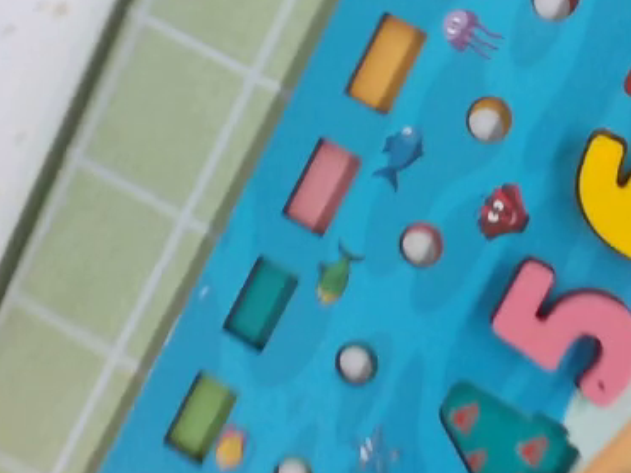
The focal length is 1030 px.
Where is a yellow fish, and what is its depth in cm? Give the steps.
Location: (232, 443)
Endpoints: (223, 470), (237, 430)
Span in pixels = √((237 - 223)² + (470 - 430)²) = 42 px
Actual span ≈ 1.3 cm
Distance = focal length × actual span / span in pixels = 1030 × 1.3 / 42 = 31.9 cm
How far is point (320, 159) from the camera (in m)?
0.30
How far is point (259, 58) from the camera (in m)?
0.31
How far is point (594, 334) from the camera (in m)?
0.28
